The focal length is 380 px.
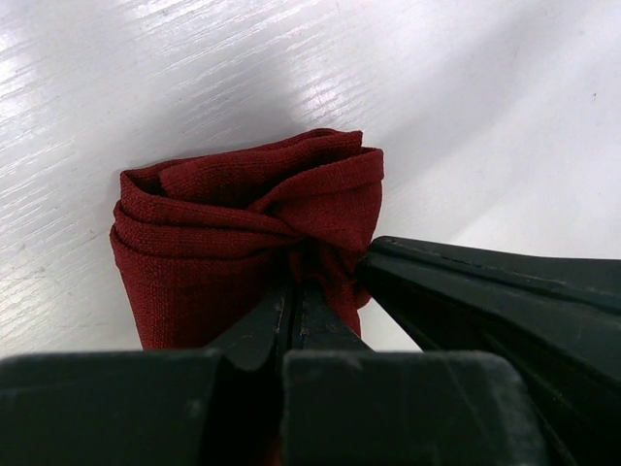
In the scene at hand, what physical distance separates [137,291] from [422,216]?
0.134 m

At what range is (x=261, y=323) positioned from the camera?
0.093m

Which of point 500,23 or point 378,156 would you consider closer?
point 378,156

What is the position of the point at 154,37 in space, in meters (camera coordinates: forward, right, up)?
(0.104, -0.044, 0.056)

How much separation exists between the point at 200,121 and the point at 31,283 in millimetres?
72

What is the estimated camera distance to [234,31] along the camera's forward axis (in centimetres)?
11.3

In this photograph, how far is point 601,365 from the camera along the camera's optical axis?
0.066 meters

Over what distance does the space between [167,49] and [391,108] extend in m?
0.086

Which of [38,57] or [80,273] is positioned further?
[80,273]

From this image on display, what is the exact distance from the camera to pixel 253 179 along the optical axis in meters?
0.117

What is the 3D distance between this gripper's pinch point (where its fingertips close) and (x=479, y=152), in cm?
11.5

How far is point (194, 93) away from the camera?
11.5cm

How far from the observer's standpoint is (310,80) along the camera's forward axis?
0.430 ft

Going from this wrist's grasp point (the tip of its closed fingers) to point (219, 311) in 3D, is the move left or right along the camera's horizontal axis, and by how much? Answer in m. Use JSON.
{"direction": "left", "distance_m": 0.024}

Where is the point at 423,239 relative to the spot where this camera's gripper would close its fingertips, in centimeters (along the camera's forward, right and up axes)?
(4.8, 6.3, 1.6)

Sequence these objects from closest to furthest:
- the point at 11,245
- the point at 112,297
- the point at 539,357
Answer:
the point at 539,357
the point at 11,245
the point at 112,297

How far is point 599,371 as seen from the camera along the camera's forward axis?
0.216ft

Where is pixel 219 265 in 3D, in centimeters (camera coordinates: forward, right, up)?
(11.3, -2.8, -0.8)

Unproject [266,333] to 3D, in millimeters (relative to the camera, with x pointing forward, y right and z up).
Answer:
(87, -11, -22)

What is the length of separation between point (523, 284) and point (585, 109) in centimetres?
19.7

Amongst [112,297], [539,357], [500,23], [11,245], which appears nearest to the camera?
[539,357]

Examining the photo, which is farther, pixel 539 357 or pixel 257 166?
pixel 257 166

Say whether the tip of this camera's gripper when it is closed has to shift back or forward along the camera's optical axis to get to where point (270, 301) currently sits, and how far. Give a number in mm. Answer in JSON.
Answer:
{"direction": "back", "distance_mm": 39}

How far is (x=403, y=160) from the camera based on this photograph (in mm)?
167

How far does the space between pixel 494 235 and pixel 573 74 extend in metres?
0.095

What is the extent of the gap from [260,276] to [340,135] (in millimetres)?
52

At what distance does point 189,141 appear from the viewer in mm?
120
